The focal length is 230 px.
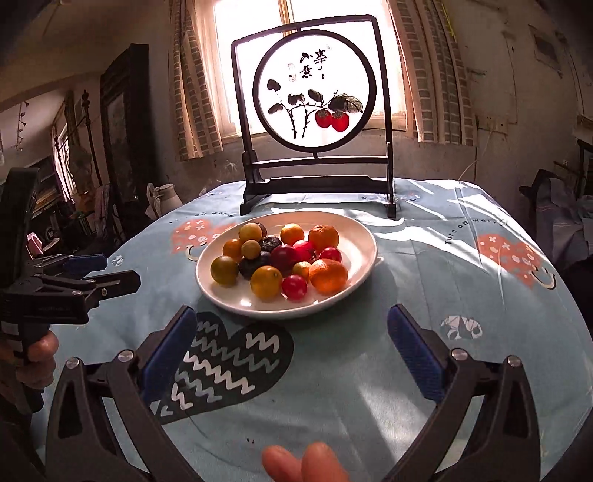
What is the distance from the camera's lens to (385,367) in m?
0.17

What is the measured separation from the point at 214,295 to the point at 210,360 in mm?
84

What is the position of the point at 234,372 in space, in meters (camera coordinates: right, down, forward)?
(-0.058, 0.127, 0.191)

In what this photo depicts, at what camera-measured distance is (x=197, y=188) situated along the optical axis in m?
1.42

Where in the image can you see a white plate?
(259, 309)

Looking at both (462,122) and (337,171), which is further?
(337,171)

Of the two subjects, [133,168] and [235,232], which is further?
[133,168]

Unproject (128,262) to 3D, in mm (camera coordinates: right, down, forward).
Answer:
(-344, 43, 382)

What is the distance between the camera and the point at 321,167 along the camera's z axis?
3.666 feet

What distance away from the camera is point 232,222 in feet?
1.58

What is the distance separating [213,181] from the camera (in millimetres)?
1205

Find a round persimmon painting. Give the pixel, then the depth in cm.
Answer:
(315, 92), 41.5 cm

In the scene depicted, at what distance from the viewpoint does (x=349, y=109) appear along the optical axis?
40.1cm

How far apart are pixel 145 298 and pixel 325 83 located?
526 mm

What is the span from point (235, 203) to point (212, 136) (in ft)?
2.49

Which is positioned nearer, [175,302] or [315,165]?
[175,302]

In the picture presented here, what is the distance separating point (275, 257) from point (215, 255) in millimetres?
112

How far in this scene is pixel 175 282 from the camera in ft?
1.06

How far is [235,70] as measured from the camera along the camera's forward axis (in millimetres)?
426
